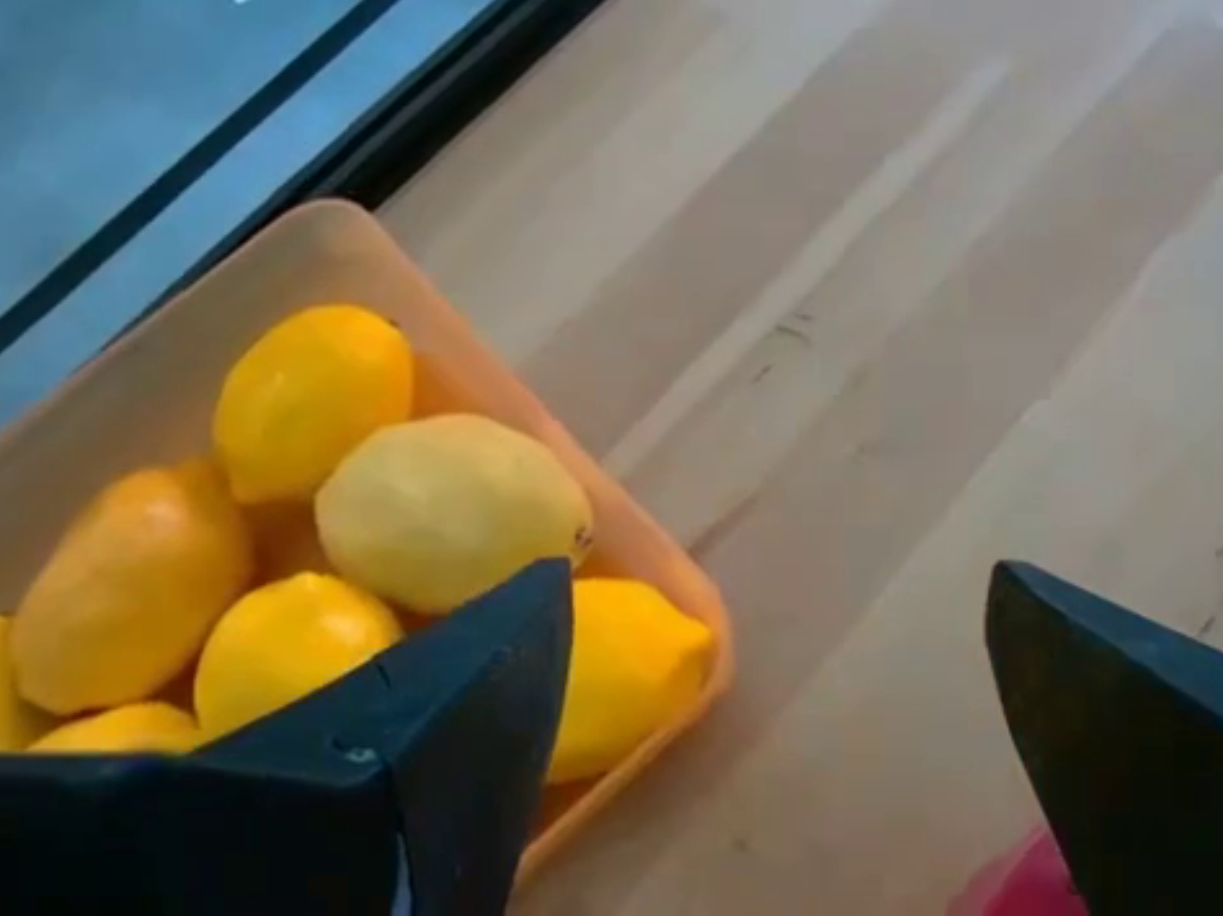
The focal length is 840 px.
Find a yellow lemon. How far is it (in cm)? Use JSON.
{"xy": [641, 654], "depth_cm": 20.9}
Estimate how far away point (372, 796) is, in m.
0.062
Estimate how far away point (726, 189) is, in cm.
30.8
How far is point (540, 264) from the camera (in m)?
0.307
